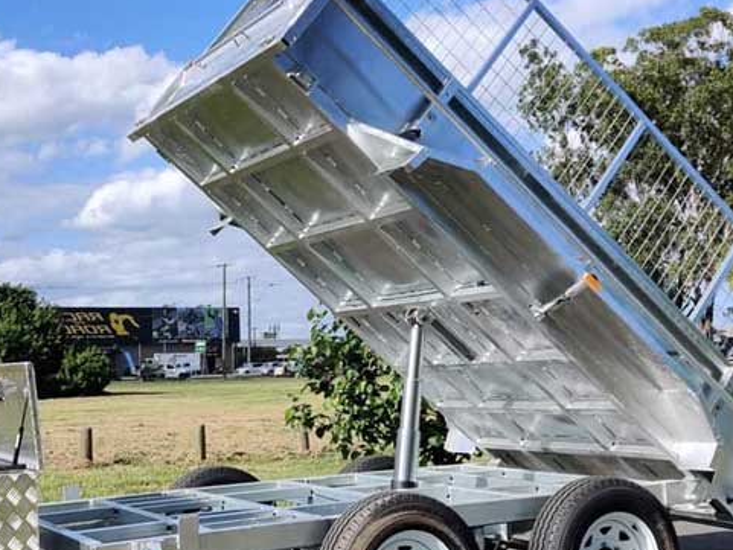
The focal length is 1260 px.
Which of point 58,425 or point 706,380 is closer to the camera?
point 706,380

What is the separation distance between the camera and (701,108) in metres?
40.3

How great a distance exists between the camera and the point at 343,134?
6073 millimetres

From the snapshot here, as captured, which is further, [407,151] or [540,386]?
[540,386]

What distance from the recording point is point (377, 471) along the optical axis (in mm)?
8730

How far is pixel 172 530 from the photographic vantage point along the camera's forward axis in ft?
20.8

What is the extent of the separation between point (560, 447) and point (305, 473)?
300 inches

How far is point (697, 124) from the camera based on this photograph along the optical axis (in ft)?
134

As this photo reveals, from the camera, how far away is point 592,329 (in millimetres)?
6877

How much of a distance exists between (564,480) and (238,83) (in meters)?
3.25

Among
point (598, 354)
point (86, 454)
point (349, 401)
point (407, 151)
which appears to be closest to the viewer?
point (407, 151)

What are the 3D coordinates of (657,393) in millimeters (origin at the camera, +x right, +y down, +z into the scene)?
(1612, 661, 7197)

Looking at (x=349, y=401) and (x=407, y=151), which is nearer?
(x=407, y=151)

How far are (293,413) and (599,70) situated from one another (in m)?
8.53

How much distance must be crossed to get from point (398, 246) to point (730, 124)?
3610 centimetres

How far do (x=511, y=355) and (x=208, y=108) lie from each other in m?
2.33

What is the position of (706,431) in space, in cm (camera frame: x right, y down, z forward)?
(187, 87, 718)

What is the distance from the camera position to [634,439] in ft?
25.0

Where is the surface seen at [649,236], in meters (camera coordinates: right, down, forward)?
(1.57, -0.21, 7.18)

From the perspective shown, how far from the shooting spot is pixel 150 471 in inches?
622

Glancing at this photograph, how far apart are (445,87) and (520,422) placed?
2822mm

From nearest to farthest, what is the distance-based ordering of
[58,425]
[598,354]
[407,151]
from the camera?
[407,151] < [598,354] < [58,425]

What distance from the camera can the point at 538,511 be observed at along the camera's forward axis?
6938 mm
